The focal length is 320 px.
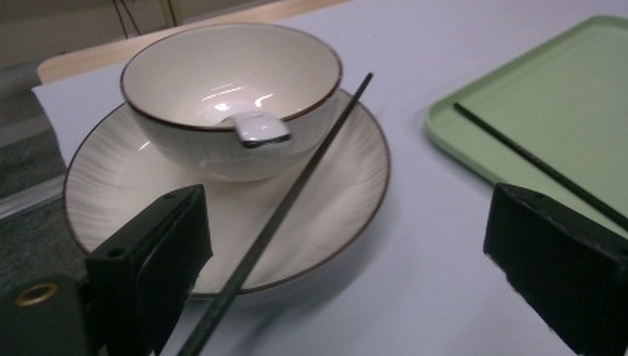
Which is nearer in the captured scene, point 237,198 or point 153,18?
point 237,198

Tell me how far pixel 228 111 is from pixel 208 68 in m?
0.031

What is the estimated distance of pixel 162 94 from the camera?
0.190 metres

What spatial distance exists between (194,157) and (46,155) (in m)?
1.281

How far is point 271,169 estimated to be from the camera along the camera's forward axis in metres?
0.169

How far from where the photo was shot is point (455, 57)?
0.343 metres

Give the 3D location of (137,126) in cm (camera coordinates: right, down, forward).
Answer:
(-12.0, -3.5, 21.7)

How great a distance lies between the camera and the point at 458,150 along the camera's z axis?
8.92 inches

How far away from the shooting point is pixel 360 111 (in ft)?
0.727

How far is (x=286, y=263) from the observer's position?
0.545 ft

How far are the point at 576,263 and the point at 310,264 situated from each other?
0.351ft

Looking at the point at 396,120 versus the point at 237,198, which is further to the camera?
the point at 396,120

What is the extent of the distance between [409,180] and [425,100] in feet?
0.337

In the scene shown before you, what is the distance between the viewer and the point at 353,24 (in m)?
0.383

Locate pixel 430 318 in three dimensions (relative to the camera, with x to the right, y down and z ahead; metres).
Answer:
(0.058, 0.070, 0.159)

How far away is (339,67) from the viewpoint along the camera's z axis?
0.179 metres

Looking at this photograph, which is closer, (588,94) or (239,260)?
(239,260)
